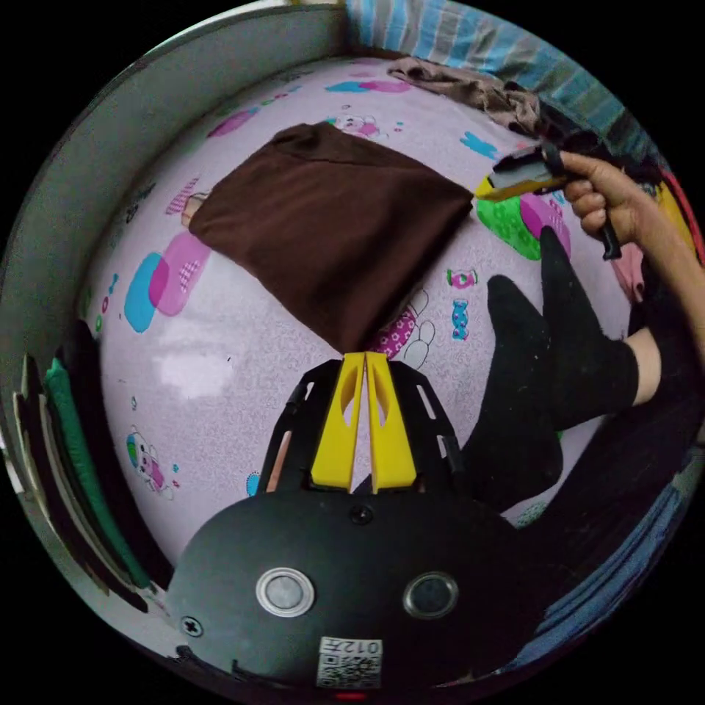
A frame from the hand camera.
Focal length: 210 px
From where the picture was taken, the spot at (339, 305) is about 0.239 m away.
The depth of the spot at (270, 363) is 0.262 m.
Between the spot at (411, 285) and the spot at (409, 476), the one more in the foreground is the spot at (409, 476).
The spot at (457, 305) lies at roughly 0.253 m from the camera.
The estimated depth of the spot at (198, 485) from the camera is 0.260 m.
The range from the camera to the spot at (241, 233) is 0.236 m.
